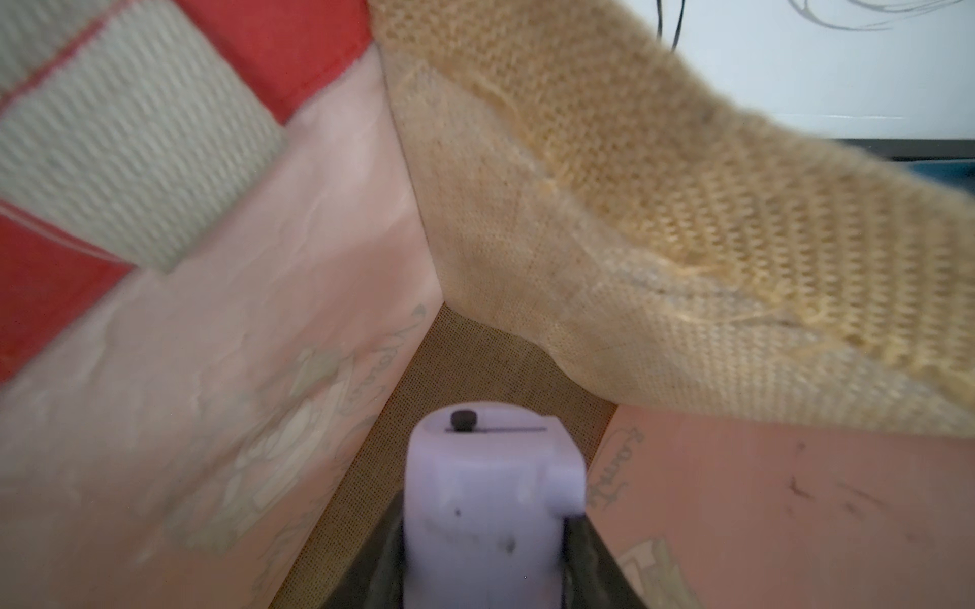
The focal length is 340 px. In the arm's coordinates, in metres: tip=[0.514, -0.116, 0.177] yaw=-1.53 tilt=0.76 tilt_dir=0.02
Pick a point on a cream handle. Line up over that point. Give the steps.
Cream handle: pixel (121, 153)
Where the gripper would land: (484, 500)
Error right in the image ≈ -0.064 m
Error up in the image ≈ 0.062 m
Image right, in the arm's axes = (cos(yaw), sin(yaw)) = (cos(-1.53), sin(-1.53)) = (0.041, -0.999)
Image up, in the arm's axes = (-sin(yaw), cos(yaw)) = (0.999, 0.041)
Move = error right · image right + error up · image up = -0.064 · (0.041, -0.999) + 0.062 · (0.999, 0.041) = (0.059, 0.066) m
Goal = tip + move = (0.514, -0.116) + (0.059, 0.066) = (0.573, -0.050) m
Length of the move = √(0.059² + 0.066²) = 0.089 m
Lined up before moving (within 0.02 m)? 0.089 ≥ 0.02, so no
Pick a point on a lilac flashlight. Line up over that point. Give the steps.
Lilac flashlight: pixel (490, 474)
Where the gripper would land: (484, 500)
Error right in the image ≈ 0.000 m
Error up in the image ≈ 0.010 m
Image right, in the arm's axes = (cos(yaw), sin(yaw)) = (cos(-1.53), sin(-1.53)) = (0.041, -0.999)
Image up, in the arm's axes = (-sin(yaw), cos(yaw)) = (0.999, 0.041)
Move = error right · image right + error up · image up = 0.000 · (0.041, -0.999) + 0.010 · (0.999, 0.041) = (0.010, 0.000) m
Goal = tip + move = (0.514, -0.116) + (0.010, 0.000) = (0.524, -0.116) m
Length of the move = √(0.010² + 0.000²) = 0.010 m
Lined up before moving (within 0.02 m)? 0.010 < 0.02, so yes
